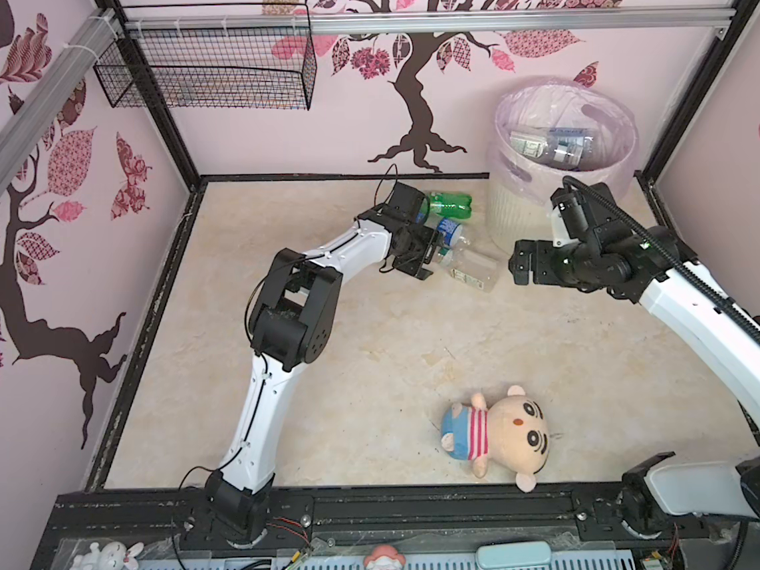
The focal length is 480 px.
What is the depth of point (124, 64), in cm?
97.8
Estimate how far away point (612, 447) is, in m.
0.824
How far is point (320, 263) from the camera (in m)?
0.629
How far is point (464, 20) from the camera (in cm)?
95.5
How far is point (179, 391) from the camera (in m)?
0.890
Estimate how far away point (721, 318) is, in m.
0.475
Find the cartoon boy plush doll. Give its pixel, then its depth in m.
(510, 434), 0.763 m
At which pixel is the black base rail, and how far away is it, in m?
(408, 541), 0.736 m
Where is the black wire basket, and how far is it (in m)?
(199, 52), 0.951 m
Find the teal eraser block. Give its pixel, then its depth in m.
(535, 551), 0.693 m
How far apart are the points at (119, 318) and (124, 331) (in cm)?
3.6
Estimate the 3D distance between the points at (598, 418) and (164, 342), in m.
0.831
